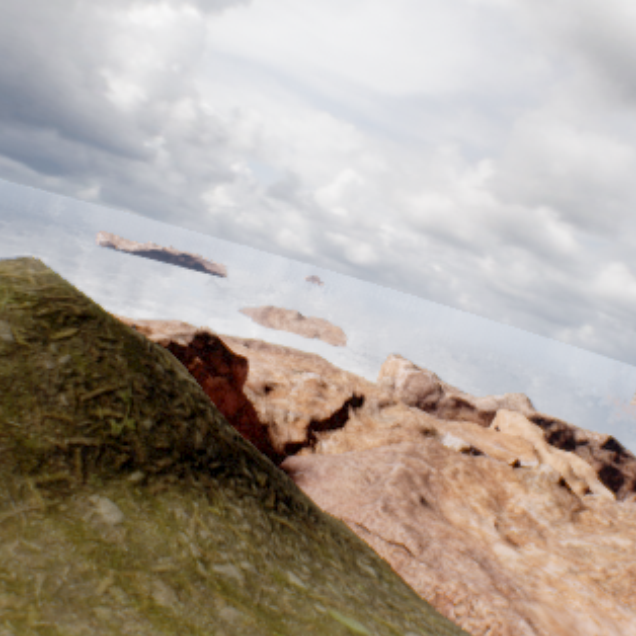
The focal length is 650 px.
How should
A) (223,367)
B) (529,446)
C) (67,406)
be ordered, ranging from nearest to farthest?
(67,406), (223,367), (529,446)

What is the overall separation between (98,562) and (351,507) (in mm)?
27640

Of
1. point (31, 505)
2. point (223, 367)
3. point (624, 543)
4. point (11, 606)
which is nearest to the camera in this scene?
point (11, 606)

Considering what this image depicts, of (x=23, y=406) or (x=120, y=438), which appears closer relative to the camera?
(x=23, y=406)

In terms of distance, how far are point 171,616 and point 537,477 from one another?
47.5 meters

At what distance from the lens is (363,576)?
1151 inches

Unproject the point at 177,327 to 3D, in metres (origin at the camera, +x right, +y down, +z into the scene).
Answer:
(-15.15, 0.70, 72.16)

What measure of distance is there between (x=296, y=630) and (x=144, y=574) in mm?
4454

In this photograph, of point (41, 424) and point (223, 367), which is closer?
point (41, 424)

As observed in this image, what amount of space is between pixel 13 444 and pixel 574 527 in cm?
4672

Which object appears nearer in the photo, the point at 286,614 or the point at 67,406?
the point at 286,614

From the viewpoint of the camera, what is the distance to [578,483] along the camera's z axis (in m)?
80.0

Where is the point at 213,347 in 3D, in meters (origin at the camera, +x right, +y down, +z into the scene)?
(-7.06, 1.83, 45.62)

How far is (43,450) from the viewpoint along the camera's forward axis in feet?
66.2

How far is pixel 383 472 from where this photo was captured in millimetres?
48794

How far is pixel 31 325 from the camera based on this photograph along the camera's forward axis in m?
23.8

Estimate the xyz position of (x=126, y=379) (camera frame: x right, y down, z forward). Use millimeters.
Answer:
(-7028, 2170, 24914)

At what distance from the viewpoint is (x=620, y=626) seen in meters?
35.7

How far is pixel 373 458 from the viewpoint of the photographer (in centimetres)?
5280

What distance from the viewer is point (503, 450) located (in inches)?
3043

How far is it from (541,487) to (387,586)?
105 ft

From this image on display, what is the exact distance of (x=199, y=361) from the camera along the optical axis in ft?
145

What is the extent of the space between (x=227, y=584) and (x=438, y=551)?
66.1 ft
